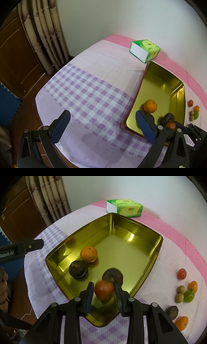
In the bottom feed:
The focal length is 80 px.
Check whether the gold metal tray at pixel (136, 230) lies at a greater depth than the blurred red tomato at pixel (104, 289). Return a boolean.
true
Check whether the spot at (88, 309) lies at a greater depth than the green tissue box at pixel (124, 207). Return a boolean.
false
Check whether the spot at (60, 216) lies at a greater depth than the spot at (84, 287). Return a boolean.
true
